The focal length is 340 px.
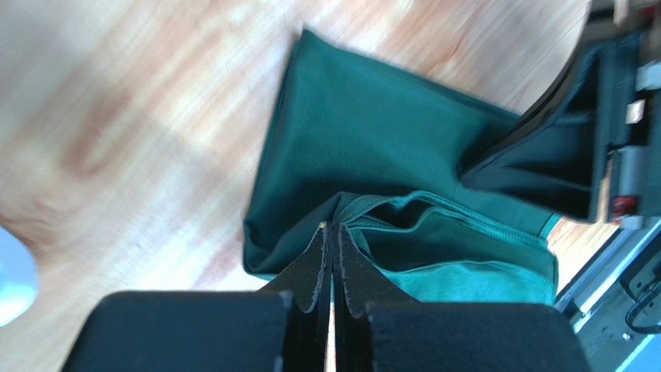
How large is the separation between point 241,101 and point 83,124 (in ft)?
0.26

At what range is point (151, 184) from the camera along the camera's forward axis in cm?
18.5

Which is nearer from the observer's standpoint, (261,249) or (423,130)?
(261,249)

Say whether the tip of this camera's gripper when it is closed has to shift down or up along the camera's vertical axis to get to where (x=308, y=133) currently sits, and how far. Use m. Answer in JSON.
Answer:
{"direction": "up", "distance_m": 0.052}

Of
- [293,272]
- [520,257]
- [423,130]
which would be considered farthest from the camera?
[520,257]

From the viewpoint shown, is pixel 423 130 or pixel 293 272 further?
pixel 423 130

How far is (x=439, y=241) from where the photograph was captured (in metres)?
0.25

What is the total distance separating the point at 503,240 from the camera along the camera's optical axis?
10.43 inches

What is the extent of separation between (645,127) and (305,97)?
16.1cm

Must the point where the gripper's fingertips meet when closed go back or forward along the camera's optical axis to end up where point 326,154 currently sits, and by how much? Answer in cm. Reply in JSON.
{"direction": "forward", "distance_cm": 6.0}

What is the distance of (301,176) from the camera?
20.7 centimetres

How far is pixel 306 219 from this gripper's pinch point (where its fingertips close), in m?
0.05

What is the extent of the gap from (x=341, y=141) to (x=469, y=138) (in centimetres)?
9.3

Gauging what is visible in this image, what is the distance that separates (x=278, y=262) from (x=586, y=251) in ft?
0.95

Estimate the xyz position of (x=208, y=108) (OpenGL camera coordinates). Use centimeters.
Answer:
(-7.0, 4.4, -18.3)

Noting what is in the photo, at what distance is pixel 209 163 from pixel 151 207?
4.1 cm

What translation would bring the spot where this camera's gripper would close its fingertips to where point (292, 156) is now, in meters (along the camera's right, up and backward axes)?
(-0.025, 0.038, -0.052)

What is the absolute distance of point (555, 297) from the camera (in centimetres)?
32.3

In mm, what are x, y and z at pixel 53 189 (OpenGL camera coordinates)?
(-146, 0, -172)

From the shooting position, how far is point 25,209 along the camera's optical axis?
17.0 centimetres

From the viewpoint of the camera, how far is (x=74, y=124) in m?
0.17

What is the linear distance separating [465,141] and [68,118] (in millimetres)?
233

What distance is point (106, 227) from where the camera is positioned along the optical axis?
18.4cm

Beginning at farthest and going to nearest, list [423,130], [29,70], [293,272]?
[423,130], [29,70], [293,272]

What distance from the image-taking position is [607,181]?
0.563 ft

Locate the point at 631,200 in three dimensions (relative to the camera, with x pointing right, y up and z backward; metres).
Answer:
(0.142, -0.005, -0.158)
